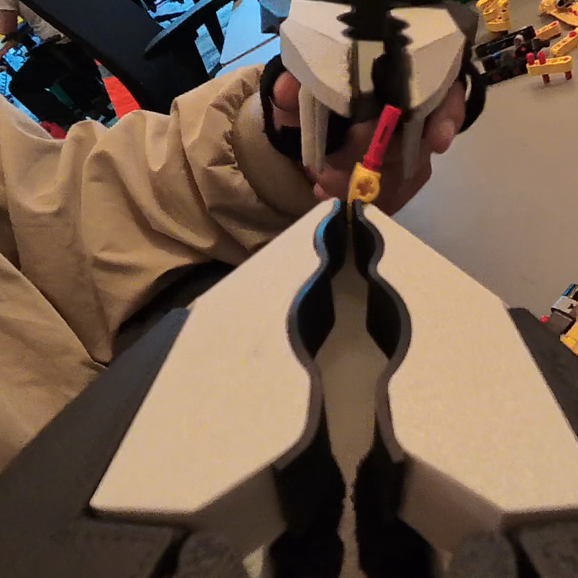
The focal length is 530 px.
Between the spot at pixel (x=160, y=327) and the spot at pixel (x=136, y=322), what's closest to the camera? The spot at pixel (x=160, y=327).
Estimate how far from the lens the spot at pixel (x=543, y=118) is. 34.3 centimeters.
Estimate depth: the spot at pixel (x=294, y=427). 7.5 centimeters.
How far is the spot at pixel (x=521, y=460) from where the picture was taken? 6.7 centimeters.
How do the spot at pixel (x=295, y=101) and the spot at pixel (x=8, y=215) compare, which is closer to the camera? The spot at pixel (x=295, y=101).
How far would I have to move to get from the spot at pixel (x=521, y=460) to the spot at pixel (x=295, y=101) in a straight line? 19.1 centimeters.
